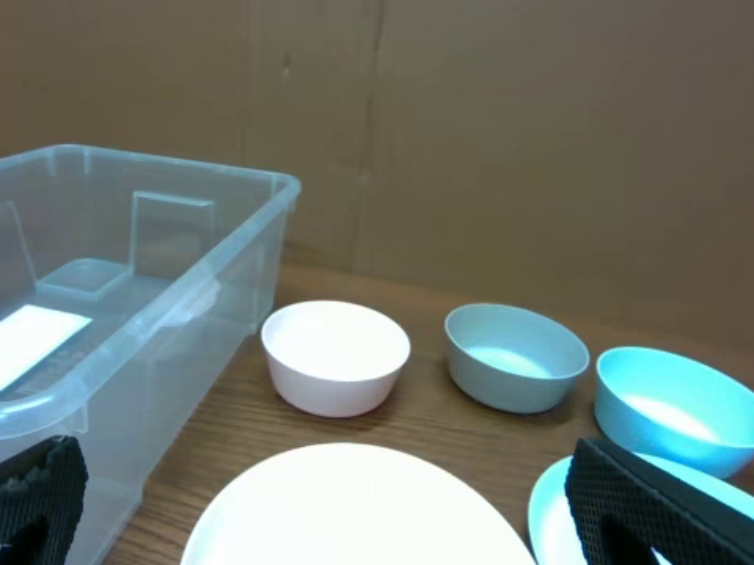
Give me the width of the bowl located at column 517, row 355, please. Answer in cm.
About 11.3 cm
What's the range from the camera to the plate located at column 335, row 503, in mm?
About 303 mm
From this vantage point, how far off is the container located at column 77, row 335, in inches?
About 17.8 in
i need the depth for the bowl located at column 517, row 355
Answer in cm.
About 48.7 cm
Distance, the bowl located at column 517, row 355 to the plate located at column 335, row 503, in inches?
About 10.4 in
